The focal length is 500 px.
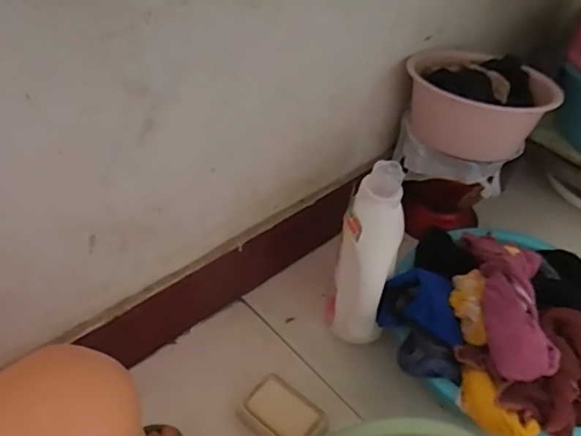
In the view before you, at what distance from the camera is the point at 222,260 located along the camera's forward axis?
2.642 feet

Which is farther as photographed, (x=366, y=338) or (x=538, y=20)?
(x=538, y=20)

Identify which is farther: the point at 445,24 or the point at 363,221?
the point at 445,24

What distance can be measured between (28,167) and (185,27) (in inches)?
9.03

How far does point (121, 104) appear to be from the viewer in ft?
1.844

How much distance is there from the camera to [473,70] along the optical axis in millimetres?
871

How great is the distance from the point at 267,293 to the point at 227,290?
0.294 ft

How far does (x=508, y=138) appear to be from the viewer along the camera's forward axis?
0.799 meters

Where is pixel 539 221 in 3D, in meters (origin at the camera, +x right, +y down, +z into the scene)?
(0.542, 0.007, 1.087)

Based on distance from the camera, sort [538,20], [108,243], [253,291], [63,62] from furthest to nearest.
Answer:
[538,20] → [253,291] → [108,243] → [63,62]

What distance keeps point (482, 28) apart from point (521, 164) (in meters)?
0.302

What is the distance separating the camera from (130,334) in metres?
0.745

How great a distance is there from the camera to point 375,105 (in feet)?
2.969

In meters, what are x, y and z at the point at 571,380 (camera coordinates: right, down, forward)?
(0.339, 0.195, 0.603)

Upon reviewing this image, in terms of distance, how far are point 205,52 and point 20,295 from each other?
0.378 metres

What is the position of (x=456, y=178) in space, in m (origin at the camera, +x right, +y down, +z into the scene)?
(0.296, -0.071, 0.893)

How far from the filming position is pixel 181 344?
0.823 meters

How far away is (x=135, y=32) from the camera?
512mm

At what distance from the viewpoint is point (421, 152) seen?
89.3cm

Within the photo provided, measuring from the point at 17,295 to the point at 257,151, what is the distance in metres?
0.374

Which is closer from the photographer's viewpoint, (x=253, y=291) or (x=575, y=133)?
(x=253, y=291)

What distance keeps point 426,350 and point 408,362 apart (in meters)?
0.032

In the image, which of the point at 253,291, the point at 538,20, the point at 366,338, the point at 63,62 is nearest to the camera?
the point at 63,62
